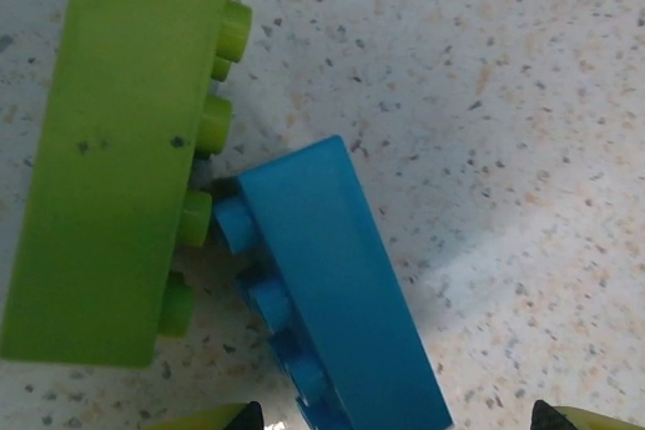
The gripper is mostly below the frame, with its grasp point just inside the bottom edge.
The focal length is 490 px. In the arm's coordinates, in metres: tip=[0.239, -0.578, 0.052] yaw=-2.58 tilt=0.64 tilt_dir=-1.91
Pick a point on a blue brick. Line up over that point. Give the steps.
Blue brick: at (336, 296)
Spot straight below the gripper: (395, 427)
Offset right in the picture ≈ -0.011 m
Offset up in the picture ≈ 0.027 m
Picture right, in the arm's axes = (cos(yaw), sin(yaw)) = (cos(-2.58), sin(-2.58)) = (-0.846, -0.533)
Picture up, in the arm's axes = (-sin(yaw), cos(yaw)) = (0.533, -0.846)
Move = offset right · picture right + offset up · picture up = -0.011 · (-0.846, -0.533) + 0.027 · (0.533, -0.846) = (0.024, -0.017) m
New position = tip + move = (0.239, -0.578) + (0.024, -0.017) = (0.263, -0.595) m
Length of the move = √(0.024² + (-0.017)²) = 0.029 m
Already lined up (within 0.02 m)? 0.029 ≥ 0.02, so no
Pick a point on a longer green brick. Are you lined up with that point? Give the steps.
Longer green brick: at (117, 165)
Spot straight below the gripper: (395, 427)
Offset right in the picture ≈ -0.044 m
Offset up in the picture ≈ 0.048 m
Picture right, in the arm's axes = (cos(yaw), sin(yaw)) = (cos(-2.58), sin(-2.58)) = (-0.846, -0.533)
Picture up, in the arm's axes = (-sin(yaw), cos(yaw)) = (0.533, -0.846)
Move = offset right · picture right + offset up · picture up = -0.044 · (-0.846, -0.533) + 0.048 · (0.533, -0.846) = (0.063, -0.017) m
New position = tip + move = (0.239, -0.578) + (0.063, -0.017) = (0.302, -0.595) m
Length of the move = √(0.063² + (-0.017)²) = 0.065 m
Lined up (within 0.02 m)? 0.065 ≥ 0.02, so no
